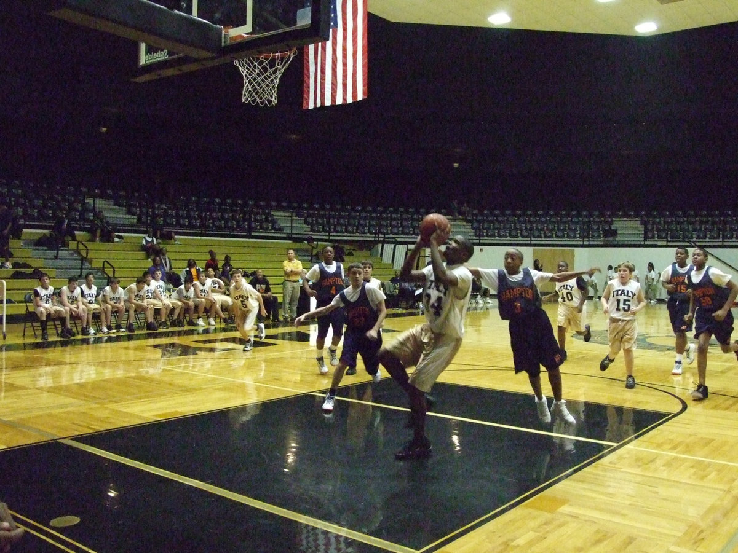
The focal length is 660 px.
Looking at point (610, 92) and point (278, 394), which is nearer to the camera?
point (278, 394)

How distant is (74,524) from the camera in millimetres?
3590

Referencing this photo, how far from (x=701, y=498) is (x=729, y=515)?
0.97ft

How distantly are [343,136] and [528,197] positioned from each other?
29.1ft

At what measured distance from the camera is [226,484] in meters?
4.29

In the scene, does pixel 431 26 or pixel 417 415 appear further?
pixel 431 26

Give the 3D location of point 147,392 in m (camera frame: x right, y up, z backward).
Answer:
(-2.46, -1.28, -7.36)

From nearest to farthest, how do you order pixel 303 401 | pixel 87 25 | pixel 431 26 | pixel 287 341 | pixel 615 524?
pixel 615 524
pixel 87 25
pixel 303 401
pixel 287 341
pixel 431 26

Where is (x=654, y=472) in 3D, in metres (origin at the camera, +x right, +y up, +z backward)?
(1.98, -1.37, -4.62)

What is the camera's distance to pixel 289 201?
2491 centimetres

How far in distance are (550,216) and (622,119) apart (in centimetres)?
457

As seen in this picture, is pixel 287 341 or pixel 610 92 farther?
pixel 610 92

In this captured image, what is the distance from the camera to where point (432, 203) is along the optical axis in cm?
2744

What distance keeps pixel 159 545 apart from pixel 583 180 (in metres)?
27.2

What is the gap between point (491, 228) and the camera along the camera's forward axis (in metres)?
26.5

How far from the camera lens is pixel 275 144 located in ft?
78.2

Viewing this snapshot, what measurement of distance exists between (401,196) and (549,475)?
23.0m

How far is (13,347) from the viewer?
10891mm

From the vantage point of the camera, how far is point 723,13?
18609mm

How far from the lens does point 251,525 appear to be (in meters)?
3.60

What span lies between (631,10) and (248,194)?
44.8 ft

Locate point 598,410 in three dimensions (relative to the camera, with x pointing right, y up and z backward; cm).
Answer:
(228, -134, -661)

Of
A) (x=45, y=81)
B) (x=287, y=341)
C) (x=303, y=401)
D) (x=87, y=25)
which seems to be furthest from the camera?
(x=45, y=81)
